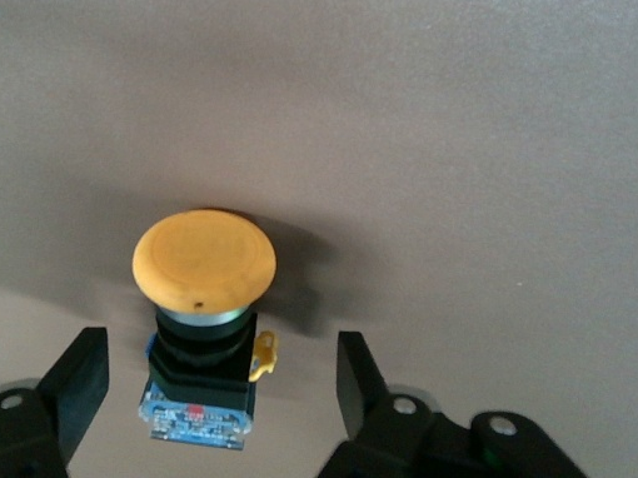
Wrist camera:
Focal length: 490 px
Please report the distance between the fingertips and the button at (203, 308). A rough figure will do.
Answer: 5 cm
